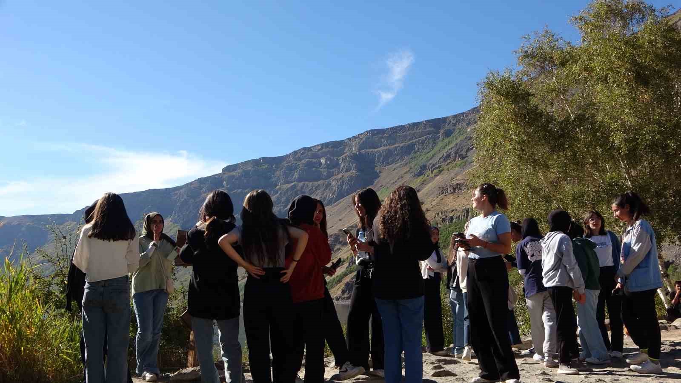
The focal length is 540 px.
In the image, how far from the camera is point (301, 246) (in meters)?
4.52

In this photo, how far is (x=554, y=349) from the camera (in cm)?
662

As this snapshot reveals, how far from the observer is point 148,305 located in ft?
20.5

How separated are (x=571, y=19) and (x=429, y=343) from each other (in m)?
20.2

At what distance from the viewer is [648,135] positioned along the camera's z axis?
17.7 metres

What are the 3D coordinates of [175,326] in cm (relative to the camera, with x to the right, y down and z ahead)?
(-378, 310, 1252)

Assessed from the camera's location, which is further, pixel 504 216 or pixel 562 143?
pixel 562 143

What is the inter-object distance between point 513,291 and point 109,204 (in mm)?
5802

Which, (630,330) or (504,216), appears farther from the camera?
(630,330)

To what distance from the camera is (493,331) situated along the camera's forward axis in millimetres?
5148

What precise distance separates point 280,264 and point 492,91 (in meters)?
18.8

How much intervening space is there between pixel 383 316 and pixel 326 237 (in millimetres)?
892

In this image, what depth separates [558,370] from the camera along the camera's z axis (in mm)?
6215

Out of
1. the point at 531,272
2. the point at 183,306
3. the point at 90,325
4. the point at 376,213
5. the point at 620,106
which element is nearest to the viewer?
the point at 90,325

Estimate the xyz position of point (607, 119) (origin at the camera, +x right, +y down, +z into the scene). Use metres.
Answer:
(9.34, -2.53, 19.06)

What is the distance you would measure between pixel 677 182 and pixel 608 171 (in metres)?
2.20

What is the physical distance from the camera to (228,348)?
15.4 ft

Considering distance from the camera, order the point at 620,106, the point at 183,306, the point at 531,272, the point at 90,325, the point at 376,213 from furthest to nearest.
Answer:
1. the point at 620,106
2. the point at 183,306
3. the point at 531,272
4. the point at 376,213
5. the point at 90,325

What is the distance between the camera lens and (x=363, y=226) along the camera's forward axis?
5832mm

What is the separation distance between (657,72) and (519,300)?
1245cm

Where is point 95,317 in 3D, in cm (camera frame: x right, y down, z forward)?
(-212, 109, 471)

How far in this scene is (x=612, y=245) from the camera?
7.25 m
